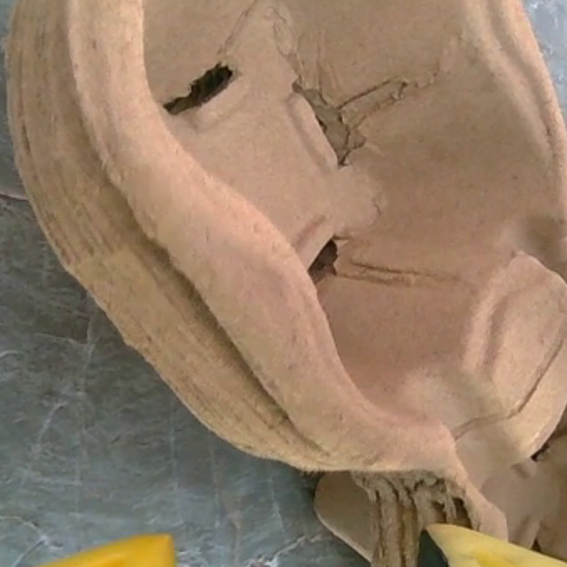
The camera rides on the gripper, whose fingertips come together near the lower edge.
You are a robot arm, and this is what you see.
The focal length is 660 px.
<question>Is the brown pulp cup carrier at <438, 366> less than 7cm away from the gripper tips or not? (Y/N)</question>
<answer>Y</answer>
